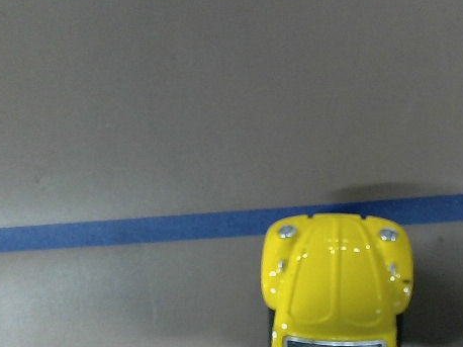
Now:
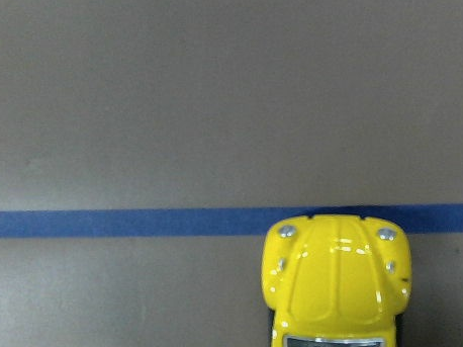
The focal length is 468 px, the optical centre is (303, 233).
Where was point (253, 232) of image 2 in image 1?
[251, 233]
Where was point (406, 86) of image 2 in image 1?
[385, 88]
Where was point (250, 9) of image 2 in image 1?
[234, 24]
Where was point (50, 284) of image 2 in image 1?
[67, 291]
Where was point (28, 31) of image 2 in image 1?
[29, 57]
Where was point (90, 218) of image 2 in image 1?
[99, 227]
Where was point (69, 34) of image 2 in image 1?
[67, 58]
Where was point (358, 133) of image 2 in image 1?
[342, 135]
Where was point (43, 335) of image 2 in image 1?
[65, 337]
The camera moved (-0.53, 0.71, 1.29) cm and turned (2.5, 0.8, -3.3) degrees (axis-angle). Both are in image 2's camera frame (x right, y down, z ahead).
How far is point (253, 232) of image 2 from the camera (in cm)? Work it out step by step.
Same point in image 1: (251, 233)
Lens distortion: small
With the camera's turn undone = (251, 233) rotated by (-2.5, -0.8, 3.3) degrees = (244, 250)
Parallax in y = 250 - 232 = 18 px
Pixels from centre = 250 - 233 = 17 px
Depth = (focal length · move down - pixels from centre · move ahead) / parallax = (468 · 0.71 - 17 · 1.29) / 18 = (332.28 - 21.93) / 18 = 310.35 / 18 = 17.2 cm
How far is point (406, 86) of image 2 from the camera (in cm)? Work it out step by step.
Same point in image 1: (385, 88)
Lens distortion: small
With the camera's turn undone = (385, 88) rotated by (-2.5, -0.8, 3.3) degrees = (385, 115)
Parallax in y = 115 - 86 = 29 px
Pixels from centre = 115 - 233 = -118 px
Depth = (focal length · move down - pixels from centre · move ahead) / parallax = (468 · 0.71 - (-118) · 1.29) / 29 = (332.28 - (-152.22)) / 29 = 484.5 / 29 = 16.7 cm
